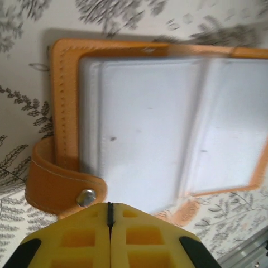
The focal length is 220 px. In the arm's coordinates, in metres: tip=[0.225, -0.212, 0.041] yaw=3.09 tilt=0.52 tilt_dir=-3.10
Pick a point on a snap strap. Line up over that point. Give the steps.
Snap strap: at (65, 189)
Spot straight below the gripper: (82, 179)
Gap right in the image ≈ -0.017 m
Gap up in the image ≈ 0.013 m (measured parallel to the ground, though from here the point appears below the landing spot)
Image right, in the arm's axes = (cos(yaw), sin(yaw)) = (cos(3.09), sin(3.09)) = (-0.999, 0.052)
Image up, in the arm's axes = (-sin(yaw), cos(yaw)) = (-0.052, -0.999)
Move = gap right × image right + gap up × image up = -0.017 × (-0.999, 0.052) + 0.013 × (-0.052, -0.999) = (0.016, -0.014) m
Target = tip + move = (0.225, -0.212) + (0.016, -0.014) = (0.241, -0.226) m
Distance to move = √(0.016² + (-0.014)²) = 0.021 m
Already lined up (within 0.02 m)? 0.021 ≥ 0.02, so no
